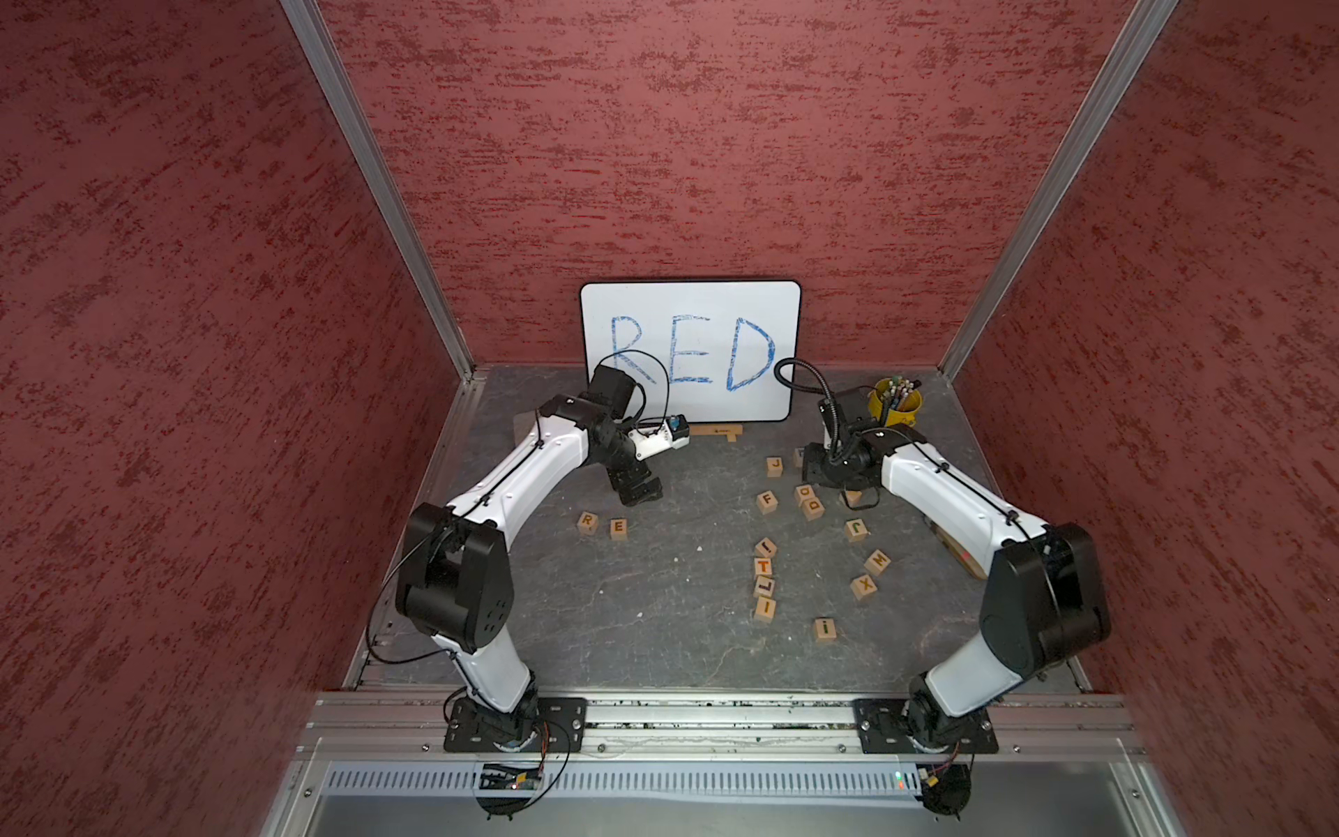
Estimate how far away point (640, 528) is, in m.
0.96
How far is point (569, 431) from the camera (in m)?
0.60
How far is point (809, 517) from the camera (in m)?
0.97
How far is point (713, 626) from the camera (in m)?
0.85
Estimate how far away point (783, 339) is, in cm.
98.8
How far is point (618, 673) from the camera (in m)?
0.81
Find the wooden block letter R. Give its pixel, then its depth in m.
(587, 523), 0.941 m
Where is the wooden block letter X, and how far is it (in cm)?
(861, 587), 86.7 cm
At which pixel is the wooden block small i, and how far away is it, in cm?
(825, 628), 82.3 cm
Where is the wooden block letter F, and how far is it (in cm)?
(768, 503), 96.7 cm
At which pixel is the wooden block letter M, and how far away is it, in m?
(878, 561), 0.898 m
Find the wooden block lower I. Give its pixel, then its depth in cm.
(766, 606), 84.3 cm
